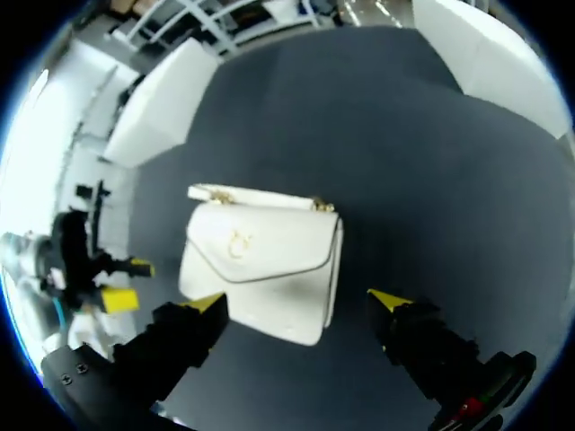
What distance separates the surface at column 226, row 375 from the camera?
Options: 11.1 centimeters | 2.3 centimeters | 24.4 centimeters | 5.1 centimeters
24.4 centimeters
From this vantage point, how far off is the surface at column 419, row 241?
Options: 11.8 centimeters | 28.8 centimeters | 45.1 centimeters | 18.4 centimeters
18.4 centimeters
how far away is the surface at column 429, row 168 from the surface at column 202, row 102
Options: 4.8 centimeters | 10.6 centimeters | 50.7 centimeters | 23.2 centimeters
50.7 centimeters
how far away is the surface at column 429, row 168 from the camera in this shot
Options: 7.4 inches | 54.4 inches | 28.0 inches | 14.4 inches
7.4 inches
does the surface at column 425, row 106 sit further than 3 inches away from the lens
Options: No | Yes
Yes
